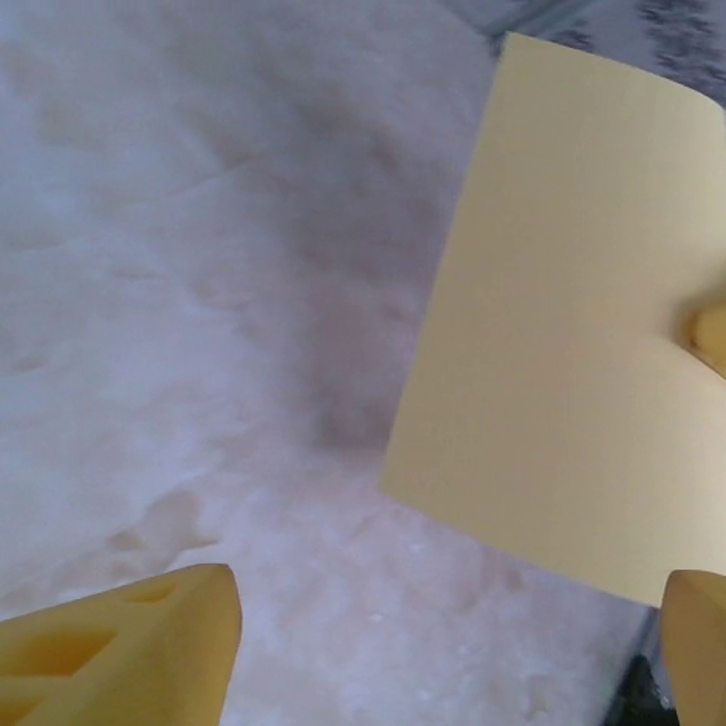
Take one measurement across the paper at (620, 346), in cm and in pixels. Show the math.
Real size ≈ 18.4 cm
Edge pixels: (556, 570), (694, 91)
Size in the image = √((694 − 556)² + (570 − 91)²) = 498 px
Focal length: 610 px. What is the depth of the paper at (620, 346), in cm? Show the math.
Distance from the camera = focal length × real size ÷ size in the image = 610 × 18.4 ÷ 498 = 22.5 cm
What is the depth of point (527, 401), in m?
0.229
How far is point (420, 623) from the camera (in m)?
0.343
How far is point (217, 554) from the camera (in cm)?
24.7
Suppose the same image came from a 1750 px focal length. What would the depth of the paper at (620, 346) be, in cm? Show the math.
Distance from the camera = focal length × real size ÷ size in the image = 1750 × 18.4 ÷ 498 = 64.7 cm
